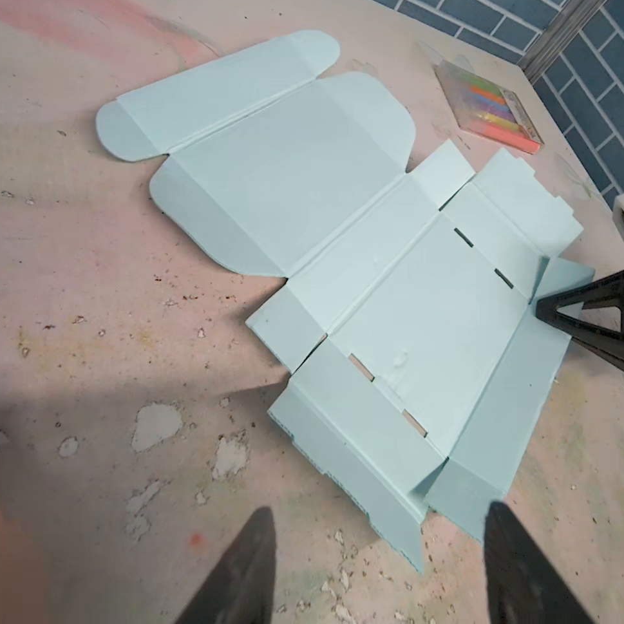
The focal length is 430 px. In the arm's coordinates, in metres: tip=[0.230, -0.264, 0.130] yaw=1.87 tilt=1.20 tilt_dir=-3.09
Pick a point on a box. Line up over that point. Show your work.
Box: pixel (378, 280)
Where the gripper would land: (209, 580)
Error right in the picture: about 0.075 m
Error up in the picture: about 0.162 m
Picture right, in the arm's axes = (cos(yaw), sin(yaw)) = (cos(1.87), sin(1.87)) = (-0.295, 0.956)
Picture up, in the arm's axes = (-sin(yaw), cos(yaw)) = (-0.956, -0.295)
Move = error right * picture right + error up * picture up = 0.075 * (-0.295, 0.956) + 0.162 * (-0.956, -0.295) = (-0.177, 0.024) m
Target = tip + move = (0.230, -0.264) + (-0.177, 0.024) = (0.053, -0.240) m
Length of the move = sqrt((-0.177)^2 + 0.024^2) = 0.179 m
Lined up to begin with (within 0.02 m)? 0.179 >= 0.02, so no
